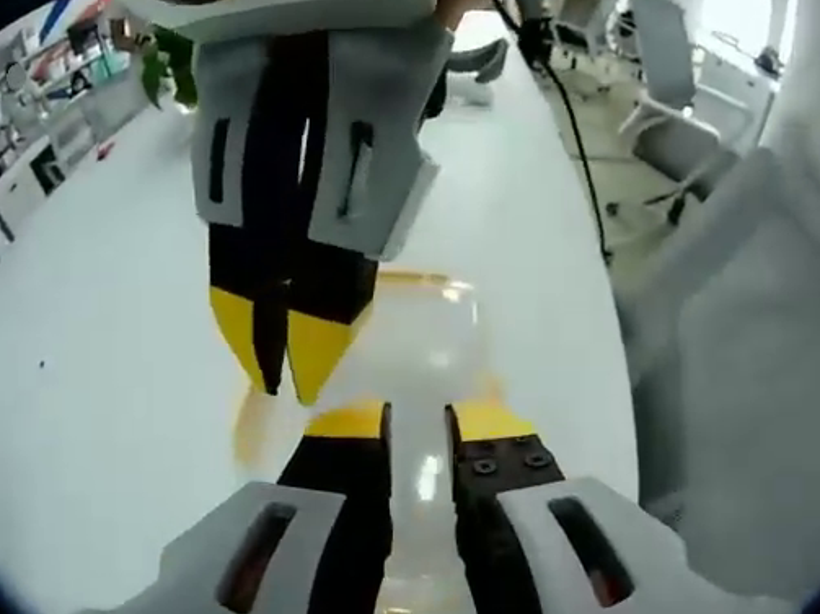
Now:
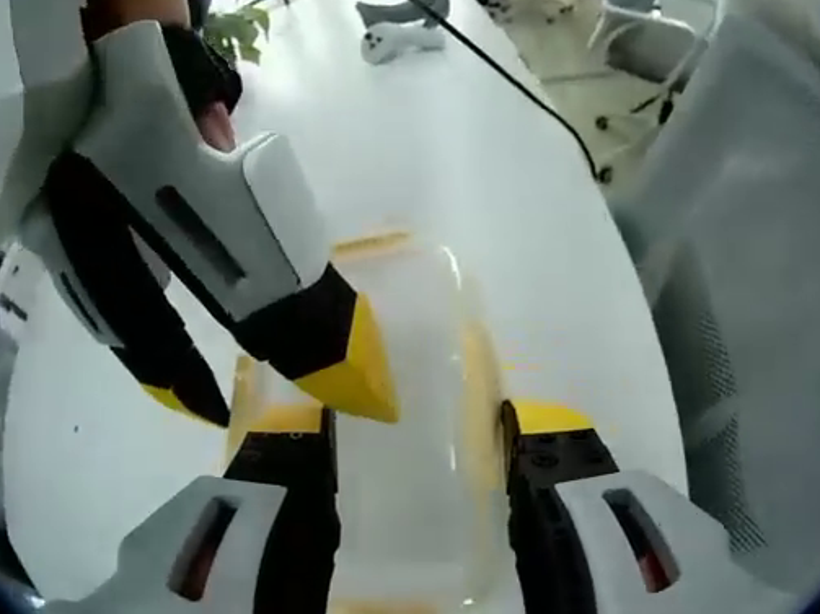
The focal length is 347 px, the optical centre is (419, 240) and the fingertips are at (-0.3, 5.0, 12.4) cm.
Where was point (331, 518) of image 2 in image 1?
[385, 524]
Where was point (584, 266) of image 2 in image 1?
[581, 336]
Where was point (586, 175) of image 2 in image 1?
[596, 253]
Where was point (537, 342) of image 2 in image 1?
[530, 393]
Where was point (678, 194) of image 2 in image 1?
[678, 294]
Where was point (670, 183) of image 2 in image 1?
[673, 283]
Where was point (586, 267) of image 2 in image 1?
[582, 338]
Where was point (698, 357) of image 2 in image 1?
[668, 452]
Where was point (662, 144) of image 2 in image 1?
[674, 247]
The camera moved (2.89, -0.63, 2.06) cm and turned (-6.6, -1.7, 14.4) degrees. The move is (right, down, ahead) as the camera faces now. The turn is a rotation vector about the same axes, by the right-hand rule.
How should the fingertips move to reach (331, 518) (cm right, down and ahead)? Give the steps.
In image 1: (385, 524)
Lens distortion: too large to triangulate
Depth: about 5.7 cm
Right of the camera: about -2.0 cm
Down from the camera: about 6.2 cm
Offset = (right, down, depth) - fingertips = (-2.0, 6.2, 5.7) - (-0.3, 5.0, 12.4) = (-1.7, 1.2, -6.7) cm
Would the fingertips close on that exact spot? no
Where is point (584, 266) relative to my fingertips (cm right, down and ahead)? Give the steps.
In image 1: (581, 336)
Lens distortion: too large to triangulate
Depth: about 21.3 cm
Right of the camera: about 11.0 cm
Down from the camera: about 1.7 cm
Offset = (right, down, depth) - fingertips = (11.0, 1.7, 21.3) - (-0.3, 5.0, 12.4) = (11.3, -3.3, 8.9) cm
Would the fingertips close on that exact spot? no
